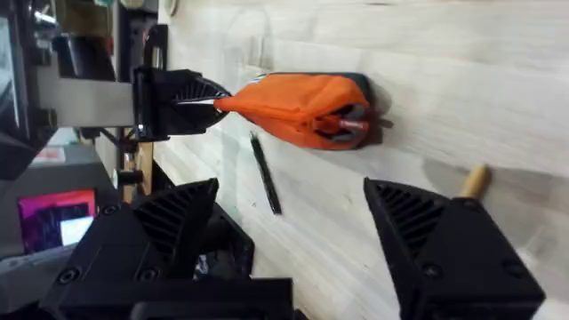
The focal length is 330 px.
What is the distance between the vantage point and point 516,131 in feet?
0.79

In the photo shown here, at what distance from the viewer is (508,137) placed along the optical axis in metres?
0.24

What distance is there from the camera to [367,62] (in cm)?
34.5

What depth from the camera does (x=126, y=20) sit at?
2.17 metres

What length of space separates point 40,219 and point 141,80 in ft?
6.33

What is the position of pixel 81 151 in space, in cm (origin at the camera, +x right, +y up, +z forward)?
(-213.2, 3.5, 334.8)

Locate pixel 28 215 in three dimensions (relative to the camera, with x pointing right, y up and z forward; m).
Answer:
(-1.447, -0.338, 1.807)

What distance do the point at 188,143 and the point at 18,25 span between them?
0.48m

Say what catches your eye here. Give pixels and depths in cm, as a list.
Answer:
- bag [302,106]: 31.3 cm

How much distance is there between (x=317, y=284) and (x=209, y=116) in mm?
269

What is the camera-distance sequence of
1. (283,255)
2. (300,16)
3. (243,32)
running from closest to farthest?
(300,16), (283,255), (243,32)

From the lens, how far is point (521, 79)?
235mm

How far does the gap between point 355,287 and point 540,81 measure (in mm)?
275

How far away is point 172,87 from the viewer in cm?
43.4

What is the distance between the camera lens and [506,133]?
245mm

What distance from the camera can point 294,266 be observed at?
1.545 ft

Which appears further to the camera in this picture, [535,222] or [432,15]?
[432,15]

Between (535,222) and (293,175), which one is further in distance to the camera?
(293,175)
